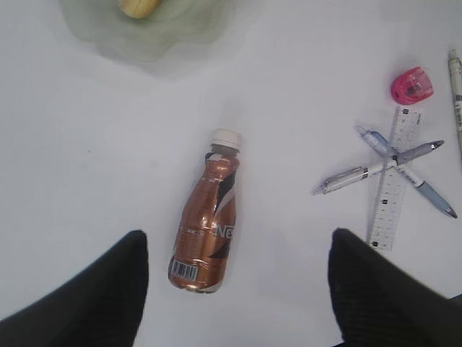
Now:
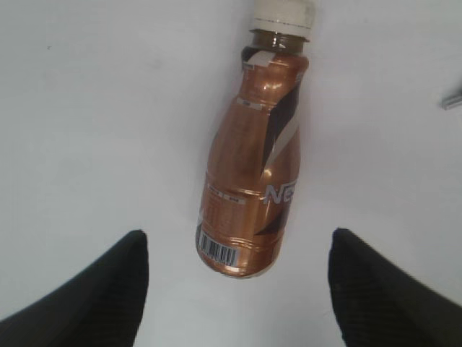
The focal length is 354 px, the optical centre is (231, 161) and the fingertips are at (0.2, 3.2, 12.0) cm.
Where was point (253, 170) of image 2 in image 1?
[209, 214]
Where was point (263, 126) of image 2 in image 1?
[216, 190]
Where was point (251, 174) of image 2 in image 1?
[208, 216]
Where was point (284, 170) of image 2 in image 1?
[226, 218]
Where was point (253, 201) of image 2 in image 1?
[208, 233]
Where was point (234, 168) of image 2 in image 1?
[198, 214]
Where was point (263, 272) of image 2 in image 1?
[213, 291]
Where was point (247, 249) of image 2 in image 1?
[202, 267]
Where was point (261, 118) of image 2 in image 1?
[215, 186]
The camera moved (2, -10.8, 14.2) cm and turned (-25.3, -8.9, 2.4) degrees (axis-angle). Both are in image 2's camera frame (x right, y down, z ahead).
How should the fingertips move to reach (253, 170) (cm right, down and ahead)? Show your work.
Match in image 1: (209, 214)
Lens distortion: small
Corrected for the turn = (209, 214) rotated by (25.3, 8.9, -2.4) degrees = (264, 54)
Parallax in y = 54 − 170 = -116 px
Pixels from centre = 54 − 161 = -107 px
Depth = (focal length × move down − pixels from centre × move ahead) ÷ parallax = (354 × (-10.8) − (-107) × 14.2) ÷ (-116) = (-3823.2 − (-1519.4)) ÷ (-116) = -2303.8 ÷ (-116) = 19.9 cm
Right of the camera = (x − centre x) × depth ÷ focal length = (253 − 231) × 19.9 ÷ 354 = 1.2 cm
Down from the camera = (y − centre y) × depth ÷ focal length = (170 − 161) × 19.9 ÷ 354 = 0.5 cm
From the fingertips = (right, down, depth) − fingertips = (1.2, 0.5, 19.9) − (0.2, 3.2, 12.0) = (1.0, -2.7, 7.9) cm
Between the fingers? no
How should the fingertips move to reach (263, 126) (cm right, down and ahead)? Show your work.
Match in image 1: (216, 190)
Lens distortion: small
Corrected for the turn = (216, 190) rotated by (25.3, 8.9, -2.4) degrees = (271, 27)
Parallax in y = 27 − 126 = -99 px
Pixels from centre = 27 − 161 = -134 px
Depth = (focal length × move down − pixels from centre × move ahead) ÷ parallax = (354 × (-10.8) − (-134) × 14.2) ÷ (-99) = (-3823.2 − (-1902.8)) ÷ (-99) = -1920.4 ÷ (-99) = 19.4 cm
Right of the camera = (x − centre x) × depth ÷ focal length = (263 − 231) × 19.4 ÷ 354 = 1.8 cm
Down from the camera = (y − centre y) × depth ÷ focal length = (126 − 161) × 19.4 ÷ 354 = -1.9 cm
From the fingertips = (right, down, depth) − fingertips = (1.8, -1.9, 19.4) − (0.2, 3.2, 12.0) = (1.6, -5.1, 7.4) cm
Between the fingers? no
